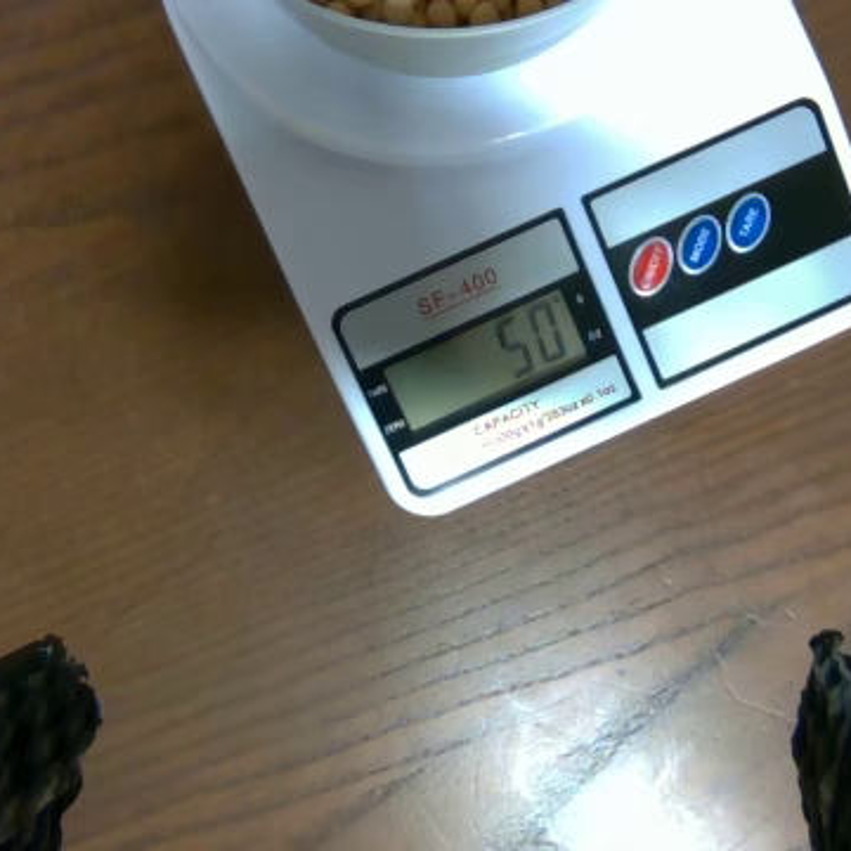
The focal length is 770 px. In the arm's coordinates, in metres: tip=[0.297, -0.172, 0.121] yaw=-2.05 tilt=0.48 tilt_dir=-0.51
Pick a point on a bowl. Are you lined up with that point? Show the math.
Bowl: at (462, 50)
Going straight down, the gripper lands at: (439, 551)
Offset right in the image ≈ 0.003 m
Offset up in the image ≈ 0.109 m
Image right, in the arm's axes = (cos(yaw), sin(yaw)) = (cos(-2.05), sin(-2.05)) = (-0.461, -0.887)
Image up, in the arm's axes = (-sin(yaw), cos(yaw)) = (0.887, -0.461)
Move = offset right * image right + offset up * image up = 0.003 * (-0.461, -0.887) + 0.109 * (0.887, -0.461) = (0.095, -0.053) m
Target = tip + move = (0.297, -0.172) + (0.095, -0.053) = (0.392, -0.225) m
Distance to move = sqrt(0.095^2 + (-0.053)^2) = 0.109 m
Lined up (within 0.02 m)? 0.109 >= 0.02, so no
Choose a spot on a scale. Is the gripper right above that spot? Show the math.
Scale: at (573, 228)
Going straight down, the gripper lands at: (439, 551)
Offset right in the image ≈ 0.034 m
Offset up in the image ≈ 0.088 m
Image right, in the arm's axes = (cos(yaw), sin(yaw)) = (cos(-2.05), sin(-2.05)) = (-0.461, -0.887)
Image up, in the arm's axes = (-sin(yaw), cos(yaw)) = (0.887, -0.461)
Move = offset right * image right + offset up * image up = 0.034 * (-0.461, -0.887) + 0.088 * (0.887, -0.461) = (0.062, -0.071) m
Target = tip + move = (0.297, -0.172) + (0.062, -0.071) = (0.359, -0.243) m
Distance to move = sqrt(0.062^2 + (-0.071)^2) = 0.094 m
Lined up (within 0.02 m)? 0.094 >= 0.02, so no
